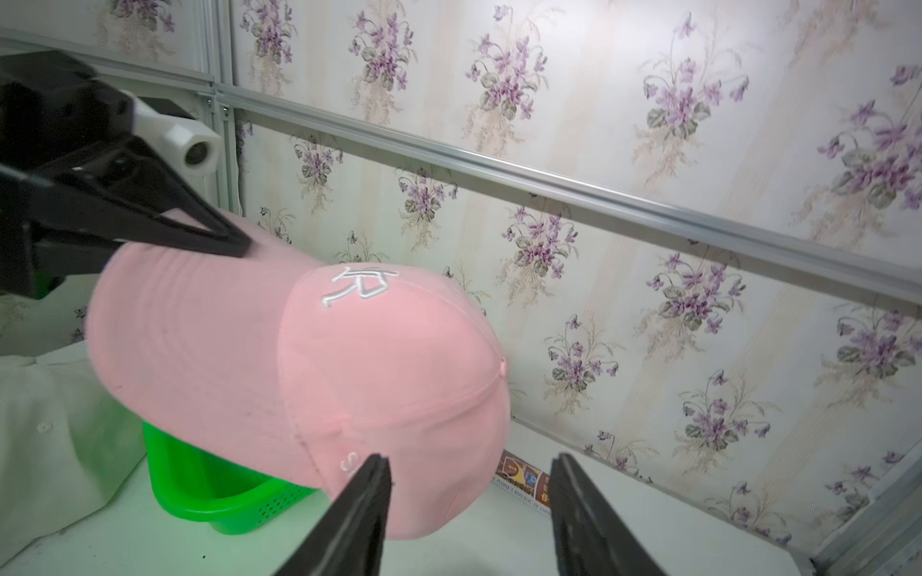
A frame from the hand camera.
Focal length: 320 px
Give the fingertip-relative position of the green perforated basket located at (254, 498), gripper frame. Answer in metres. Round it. left 0.19 metres, down 0.20 metres, forward 0.12 metres
